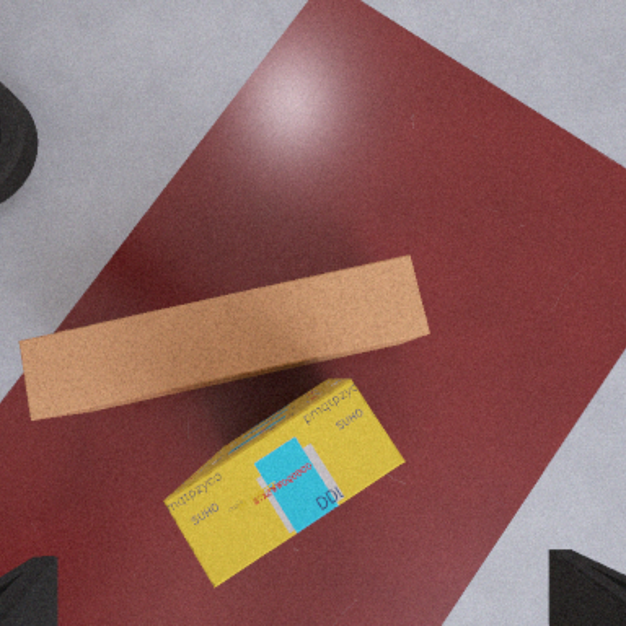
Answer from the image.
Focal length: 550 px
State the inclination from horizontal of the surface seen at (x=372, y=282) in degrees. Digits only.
0
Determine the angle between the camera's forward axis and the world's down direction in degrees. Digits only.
7
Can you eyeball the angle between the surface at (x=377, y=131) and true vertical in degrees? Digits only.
90
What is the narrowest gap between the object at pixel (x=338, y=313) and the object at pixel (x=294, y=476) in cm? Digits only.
1.2
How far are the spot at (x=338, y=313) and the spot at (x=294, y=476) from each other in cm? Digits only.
9.9
